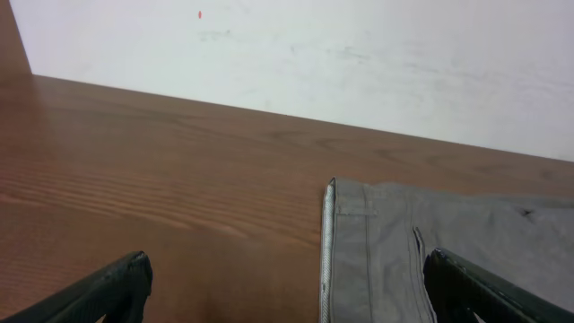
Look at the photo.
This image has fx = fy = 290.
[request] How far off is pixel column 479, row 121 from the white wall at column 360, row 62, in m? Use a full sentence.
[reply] The direct distance between the white wall at column 360, row 62 and pixel column 479, row 121 works out to 0.284 meters.
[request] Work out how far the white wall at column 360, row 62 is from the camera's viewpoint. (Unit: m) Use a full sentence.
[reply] Along the camera's viewing axis, the white wall at column 360, row 62 is 0.552 meters out.
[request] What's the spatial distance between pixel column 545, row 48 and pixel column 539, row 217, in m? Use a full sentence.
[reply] The actual distance between pixel column 545, row 48 and pixel column 539, row 217 is close to 0.314 meters.
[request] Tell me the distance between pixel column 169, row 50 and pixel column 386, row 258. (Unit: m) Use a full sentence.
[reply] The estimated distance from pixel column 386, row 258 to pixel column 169, row 50 is 0.524 meters.
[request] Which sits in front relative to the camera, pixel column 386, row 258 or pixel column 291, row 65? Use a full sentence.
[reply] From the camera's viewpoint, the closer of pixel column 386, row 258 and pixel column 291, row 65 is pixel column 386, row 258.
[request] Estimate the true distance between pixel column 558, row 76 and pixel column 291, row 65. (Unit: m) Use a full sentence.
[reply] Going straight from pixel column 558, row 76 to pixel column 291, row 65 covers 0.505 meters.
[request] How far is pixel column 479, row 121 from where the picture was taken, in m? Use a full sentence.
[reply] Measured from the camera, pixel column 479, row 121 is 0.599 meters away.
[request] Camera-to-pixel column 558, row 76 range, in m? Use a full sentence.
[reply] The distance between the lens and pixel column 558, row 76 is 0.544 meters.
